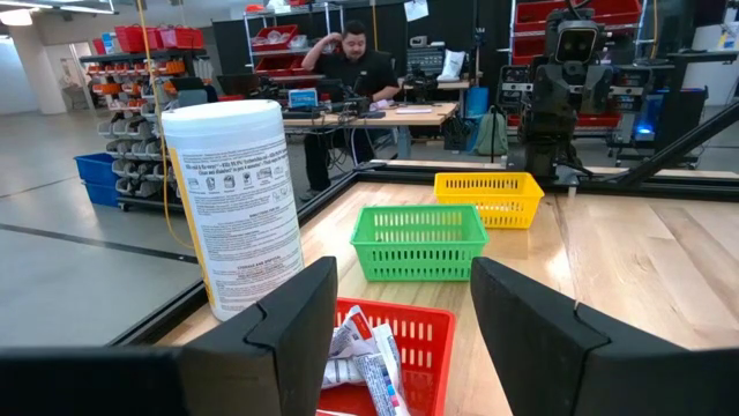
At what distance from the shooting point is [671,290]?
1.268 ft

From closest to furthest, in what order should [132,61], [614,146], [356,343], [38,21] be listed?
[356,343]
[132,61]
[614,146]
[38,21]

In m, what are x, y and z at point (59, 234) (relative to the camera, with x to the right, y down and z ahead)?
(-2.385, 0.170, 2.817)

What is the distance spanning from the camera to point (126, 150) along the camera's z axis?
116.70 inches

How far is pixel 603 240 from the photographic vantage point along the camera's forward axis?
0.497 metres

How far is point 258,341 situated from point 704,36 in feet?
15.090

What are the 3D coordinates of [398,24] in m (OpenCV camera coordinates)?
(0.322, -2.283, 4.551)

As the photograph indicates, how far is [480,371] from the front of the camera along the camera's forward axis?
0.990 feet

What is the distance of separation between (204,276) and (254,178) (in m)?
0.119

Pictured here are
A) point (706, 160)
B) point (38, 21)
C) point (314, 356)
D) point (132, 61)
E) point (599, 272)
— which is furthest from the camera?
point (38, 21)

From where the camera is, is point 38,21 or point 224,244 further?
point 38,21

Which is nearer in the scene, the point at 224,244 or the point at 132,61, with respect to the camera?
the point at 224,244

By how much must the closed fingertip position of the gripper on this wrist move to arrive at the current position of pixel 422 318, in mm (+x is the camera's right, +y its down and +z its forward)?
(29, 65, 184)

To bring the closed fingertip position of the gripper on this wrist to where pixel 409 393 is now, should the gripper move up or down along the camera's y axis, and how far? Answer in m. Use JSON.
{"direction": "down", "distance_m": 0.120}

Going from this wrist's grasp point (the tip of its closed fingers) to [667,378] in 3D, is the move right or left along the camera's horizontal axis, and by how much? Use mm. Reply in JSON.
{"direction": "right", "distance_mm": 25}

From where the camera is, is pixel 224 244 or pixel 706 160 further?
pixel 706 160

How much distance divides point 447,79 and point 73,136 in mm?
4764

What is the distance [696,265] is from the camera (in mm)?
428

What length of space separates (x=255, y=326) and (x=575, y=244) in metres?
0.514

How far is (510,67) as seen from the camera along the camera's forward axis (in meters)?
0.551

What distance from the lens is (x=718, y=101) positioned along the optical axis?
3.430 metres

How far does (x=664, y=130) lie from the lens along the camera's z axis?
3460 millimetres

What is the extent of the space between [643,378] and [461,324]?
327mm

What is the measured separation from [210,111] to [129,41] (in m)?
2.886

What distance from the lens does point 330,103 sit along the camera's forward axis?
2.407 meters

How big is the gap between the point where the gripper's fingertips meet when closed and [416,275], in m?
0.324

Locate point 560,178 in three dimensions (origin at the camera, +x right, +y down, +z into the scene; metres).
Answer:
(0.338, -0.060, 0.669)
